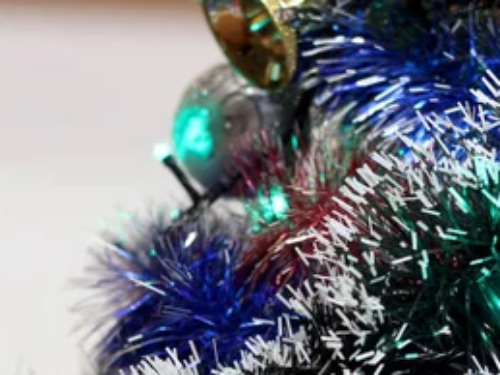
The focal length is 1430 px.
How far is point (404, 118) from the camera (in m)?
0.577
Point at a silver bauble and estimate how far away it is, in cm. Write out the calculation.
Pixel: (224, 122)
Opposite edges: (176, 159), (288, 89)
Apparent size = √((288 - 176)² + (159 - 89)²) = 132 px
Physical size ≈ 6.1 cm
Depth = focal length · physical size / apparent size = 1430 · 6.1 / 132 = 66.1 cm
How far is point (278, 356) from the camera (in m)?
0.481
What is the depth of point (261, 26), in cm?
59.8
